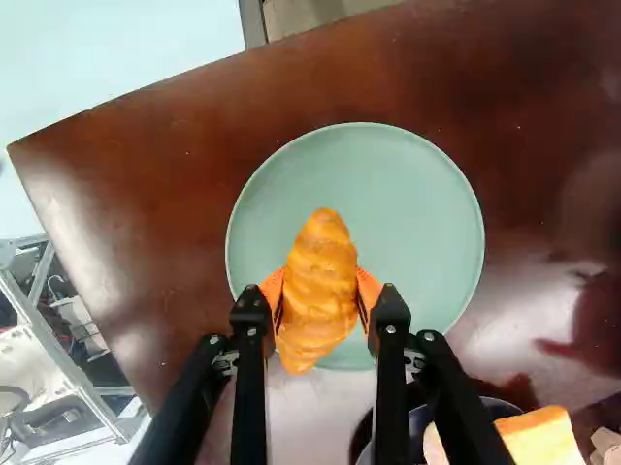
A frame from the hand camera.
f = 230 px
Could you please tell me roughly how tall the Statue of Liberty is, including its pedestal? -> About 93 metres
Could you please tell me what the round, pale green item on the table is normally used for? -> Serving food
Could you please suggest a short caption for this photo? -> Gripper holding a croissant
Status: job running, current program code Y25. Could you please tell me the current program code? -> The current program code is Y25.
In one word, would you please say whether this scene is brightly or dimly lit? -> Brightly
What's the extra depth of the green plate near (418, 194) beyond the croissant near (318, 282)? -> ~0.068 m
